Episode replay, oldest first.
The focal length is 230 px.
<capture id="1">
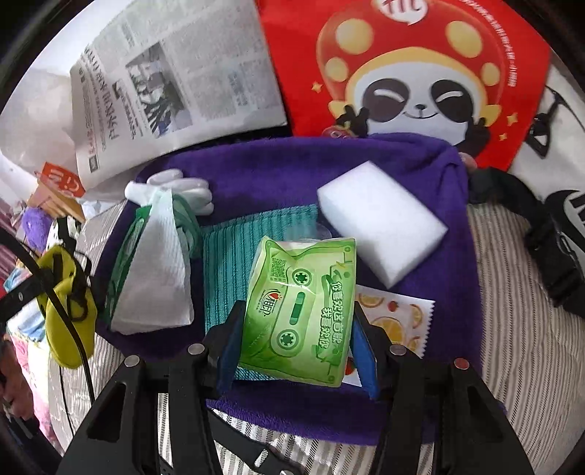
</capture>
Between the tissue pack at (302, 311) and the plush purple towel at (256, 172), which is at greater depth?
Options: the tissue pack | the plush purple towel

the plush purple towel

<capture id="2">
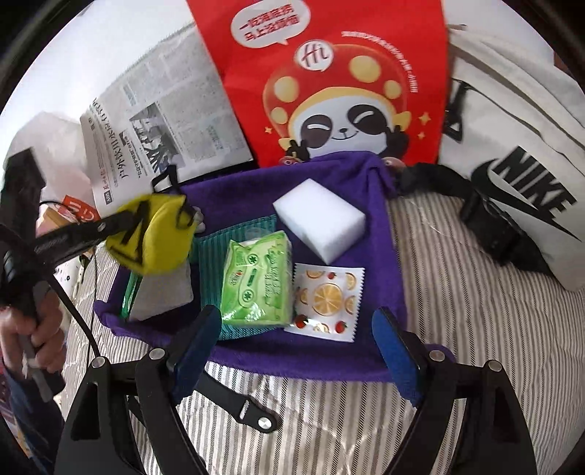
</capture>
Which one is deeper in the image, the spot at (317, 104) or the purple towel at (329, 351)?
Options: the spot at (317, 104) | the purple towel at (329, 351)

the spot at (317, 104)

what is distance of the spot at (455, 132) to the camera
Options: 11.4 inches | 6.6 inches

6.6 inches

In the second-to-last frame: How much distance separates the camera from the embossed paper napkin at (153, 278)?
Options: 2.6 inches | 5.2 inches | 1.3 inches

5.2 inches

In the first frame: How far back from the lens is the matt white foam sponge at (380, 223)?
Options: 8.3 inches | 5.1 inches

5.1 inches

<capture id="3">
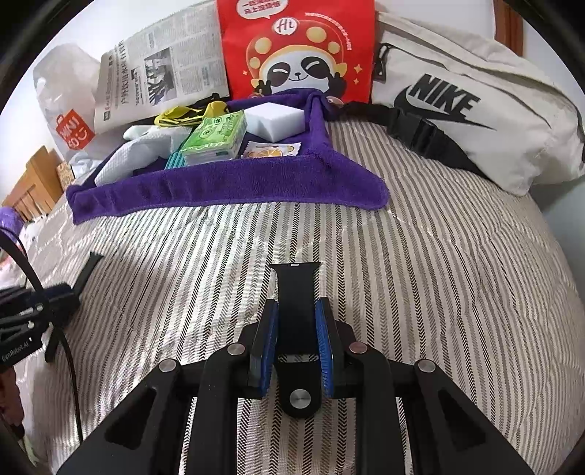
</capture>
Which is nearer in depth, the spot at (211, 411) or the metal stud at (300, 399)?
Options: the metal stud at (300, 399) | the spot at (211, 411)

the spot at (211, 411)

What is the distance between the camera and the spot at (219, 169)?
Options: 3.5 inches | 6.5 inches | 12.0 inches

6.5 inches

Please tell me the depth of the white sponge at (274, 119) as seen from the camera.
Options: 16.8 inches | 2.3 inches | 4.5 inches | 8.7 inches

8.7 inches

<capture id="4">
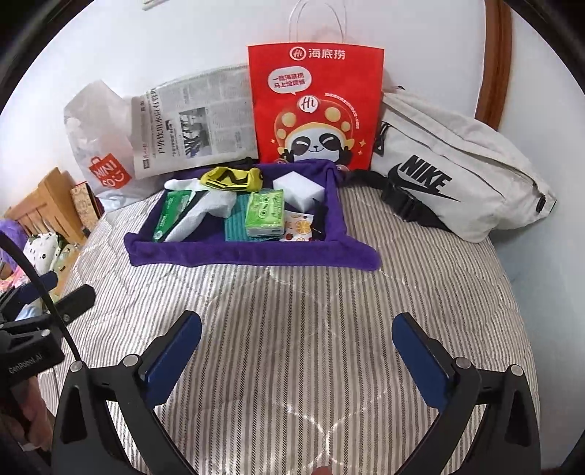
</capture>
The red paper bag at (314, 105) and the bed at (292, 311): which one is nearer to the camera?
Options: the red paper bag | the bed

the bed

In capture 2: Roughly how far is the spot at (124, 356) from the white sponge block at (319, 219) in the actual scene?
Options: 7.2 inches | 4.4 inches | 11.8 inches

11.8 inches

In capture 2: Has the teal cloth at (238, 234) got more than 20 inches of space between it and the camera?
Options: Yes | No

No

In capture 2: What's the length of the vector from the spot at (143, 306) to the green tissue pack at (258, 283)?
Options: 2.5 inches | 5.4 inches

5.4 inches

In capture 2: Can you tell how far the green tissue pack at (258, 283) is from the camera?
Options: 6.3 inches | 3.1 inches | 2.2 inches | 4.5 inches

6.3 inches

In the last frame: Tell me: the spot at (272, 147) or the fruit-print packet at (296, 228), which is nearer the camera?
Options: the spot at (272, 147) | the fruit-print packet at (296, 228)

the fruit-print packet at (296, 228)

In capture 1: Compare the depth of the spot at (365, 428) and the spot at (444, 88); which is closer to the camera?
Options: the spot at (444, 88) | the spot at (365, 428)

the spot at (365, 428)

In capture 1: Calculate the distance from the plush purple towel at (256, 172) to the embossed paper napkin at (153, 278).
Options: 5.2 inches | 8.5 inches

5.2 inches

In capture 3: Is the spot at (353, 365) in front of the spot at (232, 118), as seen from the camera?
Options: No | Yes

Yes

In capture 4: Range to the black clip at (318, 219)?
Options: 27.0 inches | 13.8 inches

13.8 inches

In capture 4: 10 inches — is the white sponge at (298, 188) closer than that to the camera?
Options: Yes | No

No

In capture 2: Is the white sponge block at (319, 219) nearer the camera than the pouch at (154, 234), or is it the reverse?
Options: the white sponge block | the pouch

the pouch

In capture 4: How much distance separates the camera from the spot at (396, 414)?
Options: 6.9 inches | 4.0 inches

6.9 inches

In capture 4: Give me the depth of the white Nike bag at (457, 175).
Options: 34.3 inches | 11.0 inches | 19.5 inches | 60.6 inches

11.0 inches

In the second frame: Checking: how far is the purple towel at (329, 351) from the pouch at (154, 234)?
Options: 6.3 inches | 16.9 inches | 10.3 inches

6.3 inches

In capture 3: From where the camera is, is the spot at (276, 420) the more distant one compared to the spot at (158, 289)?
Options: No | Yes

No

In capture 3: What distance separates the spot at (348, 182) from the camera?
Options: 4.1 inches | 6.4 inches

6.4 inches

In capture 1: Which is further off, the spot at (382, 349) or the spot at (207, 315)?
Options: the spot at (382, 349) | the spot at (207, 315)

the spot at (207, 315)

